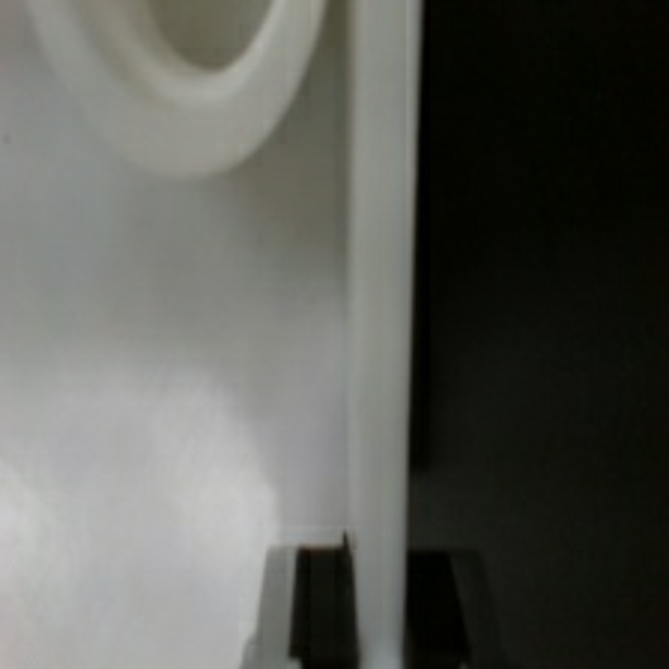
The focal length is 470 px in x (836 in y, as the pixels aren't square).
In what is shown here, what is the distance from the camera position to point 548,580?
0.109 metres

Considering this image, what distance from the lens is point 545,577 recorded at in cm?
10.9
